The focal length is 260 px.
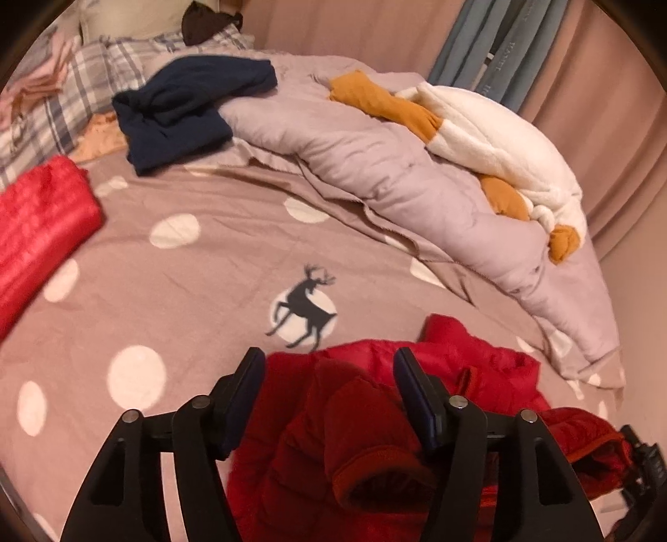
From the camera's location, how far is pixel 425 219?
12.90 inches

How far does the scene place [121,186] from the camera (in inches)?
11.57

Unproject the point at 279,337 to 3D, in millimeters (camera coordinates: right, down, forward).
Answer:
(-52, 52, 252)

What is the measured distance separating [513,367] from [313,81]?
0.834 meters

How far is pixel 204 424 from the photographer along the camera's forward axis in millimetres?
63

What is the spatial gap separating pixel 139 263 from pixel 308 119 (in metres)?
0.363

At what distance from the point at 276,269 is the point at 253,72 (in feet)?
1.550

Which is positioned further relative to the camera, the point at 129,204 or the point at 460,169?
the point at 460,169

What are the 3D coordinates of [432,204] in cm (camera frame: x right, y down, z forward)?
(14.1, -11.1, 32.2)

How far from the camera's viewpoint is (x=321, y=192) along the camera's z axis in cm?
36.2

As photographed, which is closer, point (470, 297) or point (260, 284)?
point (260, 284)

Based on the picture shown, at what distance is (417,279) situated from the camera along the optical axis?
1.075 ft

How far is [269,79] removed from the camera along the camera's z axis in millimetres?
431

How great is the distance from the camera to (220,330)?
23.8cm

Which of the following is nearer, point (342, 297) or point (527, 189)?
point (342, 297)

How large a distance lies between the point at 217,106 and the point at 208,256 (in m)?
0.348

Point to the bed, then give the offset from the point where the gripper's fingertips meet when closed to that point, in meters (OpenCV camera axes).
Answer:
[167,300], offset (-0.176, -0.018, 0.106)

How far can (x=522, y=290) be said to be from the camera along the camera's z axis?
1.075 ft
